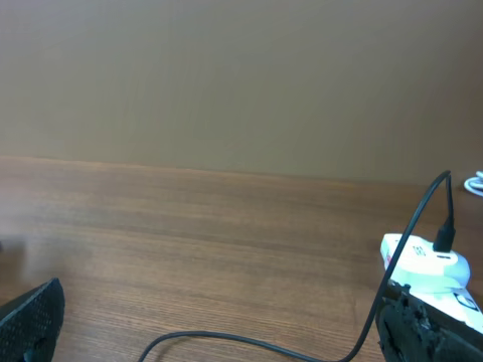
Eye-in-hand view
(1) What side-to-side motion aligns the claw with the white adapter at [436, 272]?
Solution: 202 millimeters to the right.
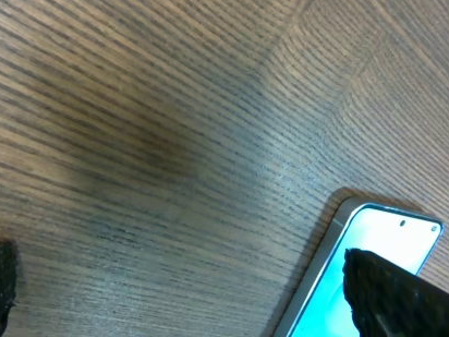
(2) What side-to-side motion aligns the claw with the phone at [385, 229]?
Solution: 87 millimeters to the right.
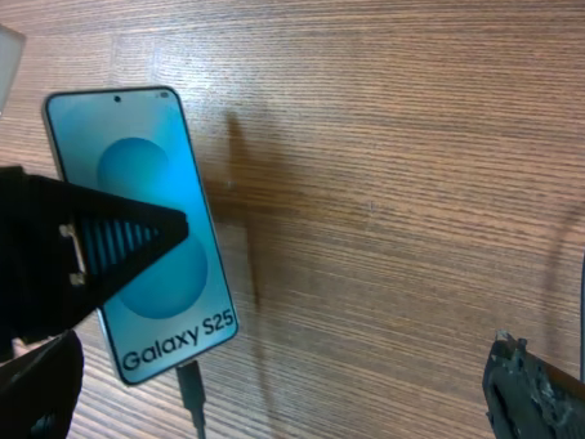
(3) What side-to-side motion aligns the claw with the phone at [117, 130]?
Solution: 80 millimeters to the left.
